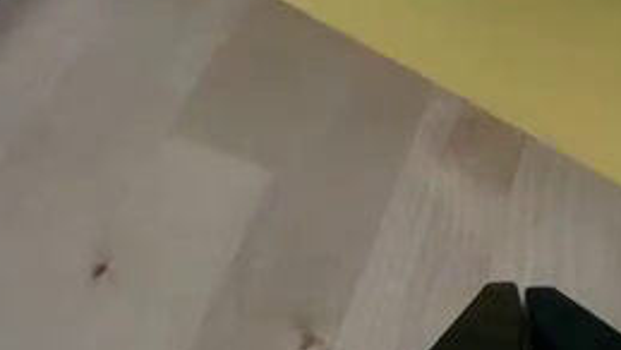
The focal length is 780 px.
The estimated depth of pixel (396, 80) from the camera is 32.5 centimetres.
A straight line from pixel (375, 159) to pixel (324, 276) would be 5.4 centimetres long.
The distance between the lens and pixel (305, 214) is 28.7 centimetres.
